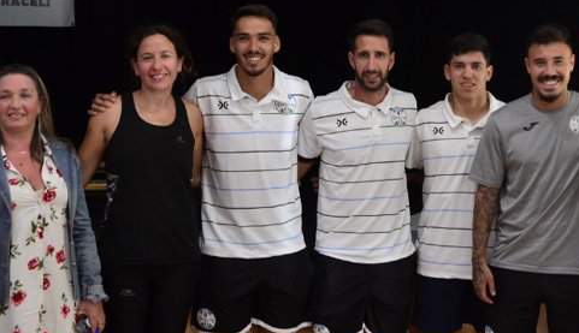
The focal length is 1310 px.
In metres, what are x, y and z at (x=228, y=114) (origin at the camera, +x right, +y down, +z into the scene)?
(-0.18, -0.15, 3.88)

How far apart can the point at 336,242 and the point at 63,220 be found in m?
0.87

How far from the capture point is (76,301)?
3653 millimetres

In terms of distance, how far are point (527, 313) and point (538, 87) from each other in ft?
2.27

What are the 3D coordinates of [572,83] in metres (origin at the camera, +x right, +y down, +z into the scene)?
(1.29, -0.38, 5.96)

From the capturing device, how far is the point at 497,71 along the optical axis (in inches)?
234

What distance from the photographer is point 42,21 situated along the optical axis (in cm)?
550

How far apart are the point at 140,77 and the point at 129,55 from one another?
69 mm

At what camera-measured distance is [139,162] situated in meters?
3.71

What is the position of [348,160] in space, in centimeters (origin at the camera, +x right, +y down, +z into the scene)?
(18, -2, 395)

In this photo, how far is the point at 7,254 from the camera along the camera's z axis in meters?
3.49

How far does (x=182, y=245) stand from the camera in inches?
149

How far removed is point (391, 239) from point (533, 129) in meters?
0.55

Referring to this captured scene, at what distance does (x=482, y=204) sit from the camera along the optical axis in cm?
393

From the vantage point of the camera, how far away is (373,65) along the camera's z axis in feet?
12.9

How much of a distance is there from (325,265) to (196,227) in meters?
0.45

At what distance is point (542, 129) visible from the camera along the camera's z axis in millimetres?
3865

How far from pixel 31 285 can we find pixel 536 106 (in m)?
1.56
